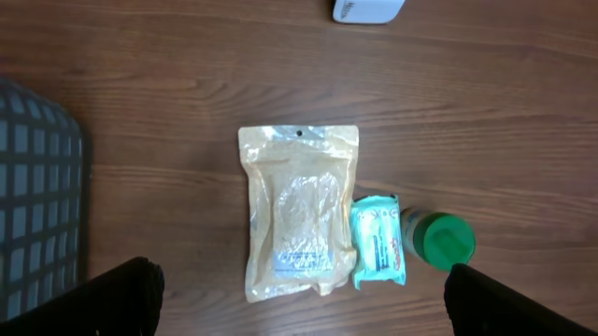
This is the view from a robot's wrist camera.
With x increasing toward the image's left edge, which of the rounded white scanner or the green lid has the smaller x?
the green lid
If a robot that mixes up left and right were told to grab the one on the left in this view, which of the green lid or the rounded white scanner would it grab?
the green lid
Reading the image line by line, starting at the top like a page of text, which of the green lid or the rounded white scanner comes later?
the green lid
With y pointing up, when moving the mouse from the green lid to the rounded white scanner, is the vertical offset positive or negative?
positive
